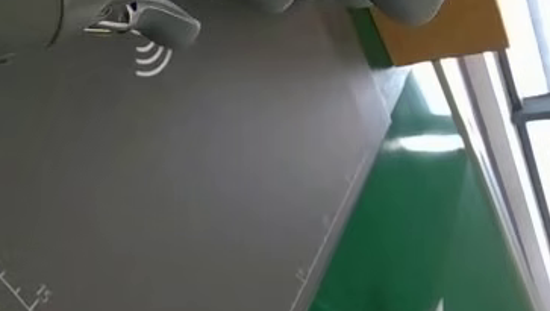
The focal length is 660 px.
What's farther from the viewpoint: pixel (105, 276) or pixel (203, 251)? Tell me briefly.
That would be pixel (203, 251).

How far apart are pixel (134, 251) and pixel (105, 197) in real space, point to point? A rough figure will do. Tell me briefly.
roughly 29 mm

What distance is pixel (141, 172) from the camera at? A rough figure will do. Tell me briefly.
308 mm from the camera.

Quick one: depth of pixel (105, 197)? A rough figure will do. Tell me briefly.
Its depth is about 287 mm.

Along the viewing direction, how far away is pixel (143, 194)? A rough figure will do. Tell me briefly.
Somewhere near 307 mm.

